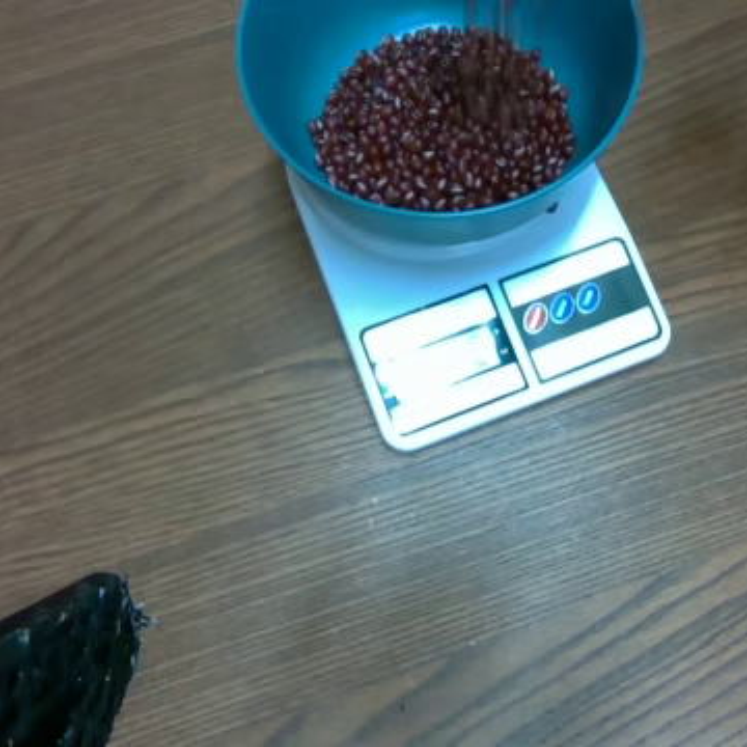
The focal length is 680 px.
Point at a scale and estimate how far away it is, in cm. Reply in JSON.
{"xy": [492, 322], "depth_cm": 33.1}
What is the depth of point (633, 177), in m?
0.376
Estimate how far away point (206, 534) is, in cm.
32.0
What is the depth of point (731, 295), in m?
0.358
